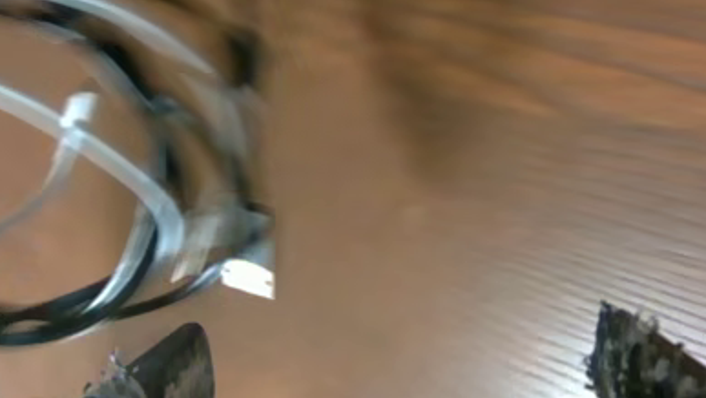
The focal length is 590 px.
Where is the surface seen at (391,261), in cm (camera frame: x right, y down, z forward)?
(1.8, 2.9, 27.5)

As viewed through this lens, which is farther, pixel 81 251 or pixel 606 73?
pixel 81 251

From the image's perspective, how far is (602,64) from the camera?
0.202 meters

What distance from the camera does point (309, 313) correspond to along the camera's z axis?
318mm

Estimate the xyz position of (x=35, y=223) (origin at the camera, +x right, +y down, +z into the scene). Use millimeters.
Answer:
(-324, 24, 626)

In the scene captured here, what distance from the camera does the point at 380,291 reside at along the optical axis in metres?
0.282

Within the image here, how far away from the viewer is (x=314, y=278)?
0.315m

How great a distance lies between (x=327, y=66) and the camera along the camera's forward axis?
305 mm

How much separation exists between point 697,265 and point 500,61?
10.4 centimetres

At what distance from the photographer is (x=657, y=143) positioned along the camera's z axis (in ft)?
0.622

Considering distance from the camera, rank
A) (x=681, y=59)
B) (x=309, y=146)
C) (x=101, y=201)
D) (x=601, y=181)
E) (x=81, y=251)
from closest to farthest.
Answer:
(x=681, y=59), (x=601, y=181), (x=309, y=146), (x=101, y=201), (x=81, y=251)

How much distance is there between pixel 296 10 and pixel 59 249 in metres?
0.387

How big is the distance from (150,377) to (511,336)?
7.04 inches

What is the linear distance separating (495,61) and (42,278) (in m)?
0.544

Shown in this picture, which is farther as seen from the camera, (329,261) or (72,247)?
(72,247)

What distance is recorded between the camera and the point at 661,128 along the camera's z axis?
189 millimetres

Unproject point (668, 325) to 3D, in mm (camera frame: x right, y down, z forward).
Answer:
(103, 41, 189)

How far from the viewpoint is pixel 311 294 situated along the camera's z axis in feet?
1.039

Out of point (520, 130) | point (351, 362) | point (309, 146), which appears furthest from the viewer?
point (309, 146)

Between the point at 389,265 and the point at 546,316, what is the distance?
3.14 inches

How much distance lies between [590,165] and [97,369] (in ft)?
1.501

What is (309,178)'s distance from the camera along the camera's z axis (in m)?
0.316

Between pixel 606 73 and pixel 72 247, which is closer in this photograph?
pixel 606 73
